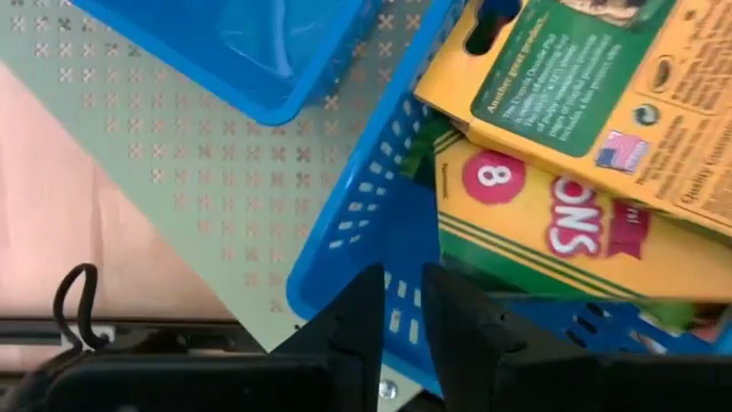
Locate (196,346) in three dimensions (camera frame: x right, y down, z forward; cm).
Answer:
(-15.2, 12.0, 32.3)

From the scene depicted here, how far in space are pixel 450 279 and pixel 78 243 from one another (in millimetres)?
399

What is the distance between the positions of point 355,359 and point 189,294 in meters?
0.339

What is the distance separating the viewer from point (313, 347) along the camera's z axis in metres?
0.060

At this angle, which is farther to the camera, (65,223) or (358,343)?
(65,223)

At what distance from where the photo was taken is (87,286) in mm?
343

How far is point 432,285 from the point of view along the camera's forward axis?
9.2cm

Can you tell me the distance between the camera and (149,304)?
35.1cm

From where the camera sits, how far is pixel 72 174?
0.348 meters

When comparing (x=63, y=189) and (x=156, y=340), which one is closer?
(x=156, y=340)

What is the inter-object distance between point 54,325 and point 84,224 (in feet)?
0.334

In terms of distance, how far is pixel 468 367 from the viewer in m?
0.070

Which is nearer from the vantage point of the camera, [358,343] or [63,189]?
[358,343]

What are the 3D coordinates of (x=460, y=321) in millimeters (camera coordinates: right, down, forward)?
(18, 22, 75)

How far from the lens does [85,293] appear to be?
0.342 m

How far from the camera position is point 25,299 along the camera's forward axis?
1.205ft
